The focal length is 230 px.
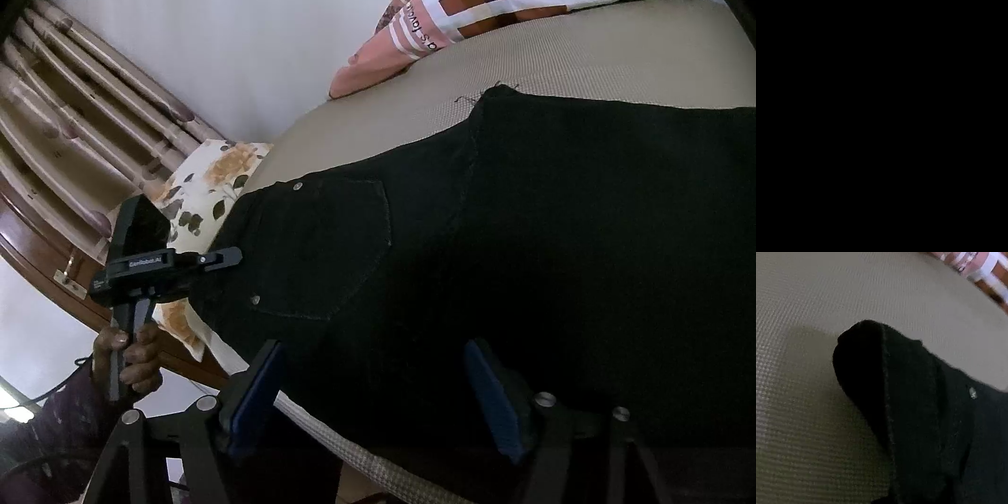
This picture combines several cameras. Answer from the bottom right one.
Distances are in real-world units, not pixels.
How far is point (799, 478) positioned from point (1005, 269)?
1.546ft

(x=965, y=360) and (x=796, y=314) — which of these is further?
(x=965, y=360)

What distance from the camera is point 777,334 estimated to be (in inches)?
6.51

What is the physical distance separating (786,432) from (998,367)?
0.309 meters

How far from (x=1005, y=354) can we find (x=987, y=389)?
15.2 centimetres

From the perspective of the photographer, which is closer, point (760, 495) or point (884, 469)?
point (760, 495)

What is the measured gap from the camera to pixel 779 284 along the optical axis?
187 mm

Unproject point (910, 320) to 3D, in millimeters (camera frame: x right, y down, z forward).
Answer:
(30, -66, 254)

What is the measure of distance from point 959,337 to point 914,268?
0.133 metres

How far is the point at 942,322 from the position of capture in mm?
289

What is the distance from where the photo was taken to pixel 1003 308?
447 mm

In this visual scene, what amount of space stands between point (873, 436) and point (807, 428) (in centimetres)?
5.1

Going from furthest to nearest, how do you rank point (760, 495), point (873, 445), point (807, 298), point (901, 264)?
point (901, 264)
point (807, 298)
point (873, 445)
point (760, 495)

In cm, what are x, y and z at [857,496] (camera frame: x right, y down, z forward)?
(-1.9, 7.9, 13.9)

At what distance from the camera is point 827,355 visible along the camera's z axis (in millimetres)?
179

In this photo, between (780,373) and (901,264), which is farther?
(901,264)

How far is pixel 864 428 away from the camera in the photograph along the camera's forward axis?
16.6 centimetres

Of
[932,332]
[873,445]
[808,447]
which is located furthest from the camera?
[932,332]

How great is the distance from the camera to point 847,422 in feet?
0.532

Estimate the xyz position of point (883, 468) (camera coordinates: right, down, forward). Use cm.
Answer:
(0.0, 6.6, 15.8)

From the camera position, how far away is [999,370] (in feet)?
1.043

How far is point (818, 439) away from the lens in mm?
146

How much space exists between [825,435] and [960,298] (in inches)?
12.40
